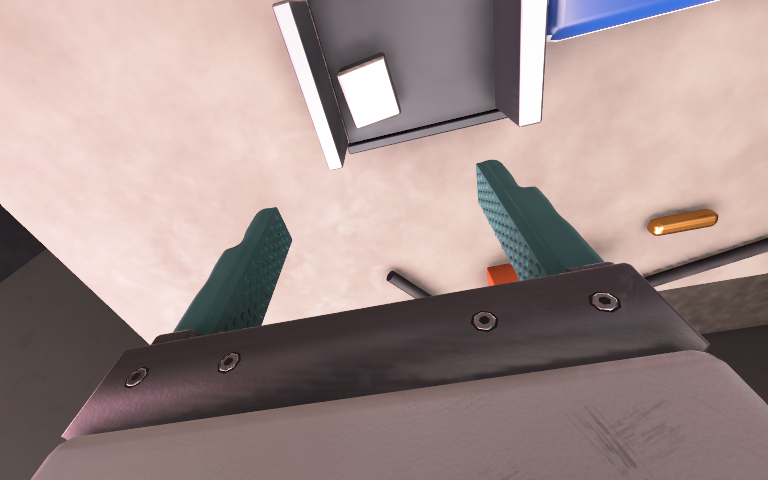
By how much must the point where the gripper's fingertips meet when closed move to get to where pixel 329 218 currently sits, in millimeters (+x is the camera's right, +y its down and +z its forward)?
(-61, -8, 226)

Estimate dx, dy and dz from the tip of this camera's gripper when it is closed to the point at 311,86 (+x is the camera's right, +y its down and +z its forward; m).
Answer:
(-0.046, -0.087, 0.068)

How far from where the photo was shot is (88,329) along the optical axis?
1132mm

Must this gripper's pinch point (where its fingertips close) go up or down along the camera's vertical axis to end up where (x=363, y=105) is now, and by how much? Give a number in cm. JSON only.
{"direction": "up", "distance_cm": 9.0}

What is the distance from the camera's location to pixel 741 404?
0.130ft

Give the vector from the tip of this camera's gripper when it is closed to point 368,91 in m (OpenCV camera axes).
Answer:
(-0.009, -0.099, 0.100)

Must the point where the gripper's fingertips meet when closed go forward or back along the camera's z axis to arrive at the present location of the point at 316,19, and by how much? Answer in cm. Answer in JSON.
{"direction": "forward", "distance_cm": 9.5}

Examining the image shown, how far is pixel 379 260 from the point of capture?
0.416m

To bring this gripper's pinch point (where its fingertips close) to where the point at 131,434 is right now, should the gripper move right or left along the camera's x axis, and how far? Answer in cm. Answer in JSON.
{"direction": "left", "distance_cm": 4.1}

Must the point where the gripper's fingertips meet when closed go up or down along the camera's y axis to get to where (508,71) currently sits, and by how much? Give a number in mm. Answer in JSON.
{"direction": "up", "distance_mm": 107}

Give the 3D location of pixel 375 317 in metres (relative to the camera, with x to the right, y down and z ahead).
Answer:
(-0.002, 0.016, 0.065)

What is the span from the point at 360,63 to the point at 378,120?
0.142 ft

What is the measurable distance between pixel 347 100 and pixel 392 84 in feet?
0.122

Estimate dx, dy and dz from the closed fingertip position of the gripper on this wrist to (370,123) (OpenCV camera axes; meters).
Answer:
(-0.008, -0.079, 0.115)

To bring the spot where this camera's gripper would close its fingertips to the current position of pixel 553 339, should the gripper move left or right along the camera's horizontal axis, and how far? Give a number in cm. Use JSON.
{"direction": "right", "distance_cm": 3.1}

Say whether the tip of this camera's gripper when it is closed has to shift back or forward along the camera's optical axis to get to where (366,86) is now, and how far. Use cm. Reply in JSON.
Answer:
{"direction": "forward", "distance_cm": 9.8}

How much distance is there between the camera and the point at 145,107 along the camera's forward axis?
0.992 feet

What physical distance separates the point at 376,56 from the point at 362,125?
0.168ft

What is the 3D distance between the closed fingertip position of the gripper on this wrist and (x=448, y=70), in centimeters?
18.0

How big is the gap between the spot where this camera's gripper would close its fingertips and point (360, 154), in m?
0.196
